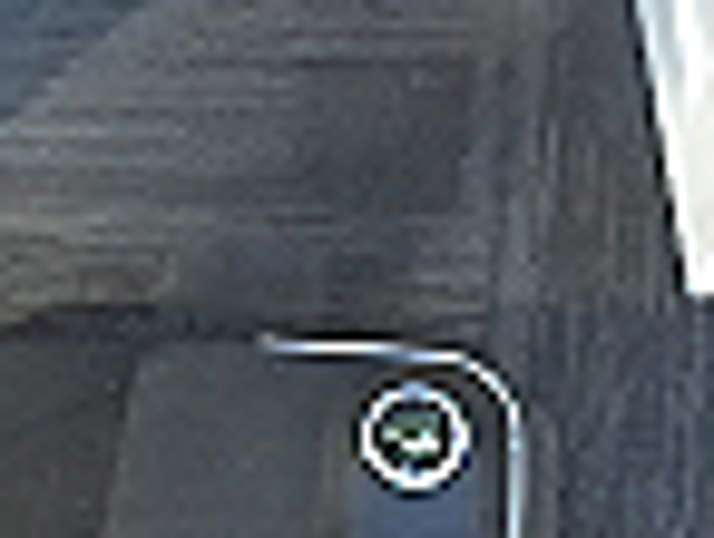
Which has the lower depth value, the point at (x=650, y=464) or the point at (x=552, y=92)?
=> The point at (x=650, y=464)
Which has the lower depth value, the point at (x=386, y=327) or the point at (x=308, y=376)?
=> The point at (x=308, y=376)
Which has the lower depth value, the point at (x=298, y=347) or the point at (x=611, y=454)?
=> The point at (x=298, y=347)
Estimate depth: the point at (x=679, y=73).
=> 0.709 m
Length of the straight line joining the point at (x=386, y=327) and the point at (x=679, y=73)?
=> 0.315 m
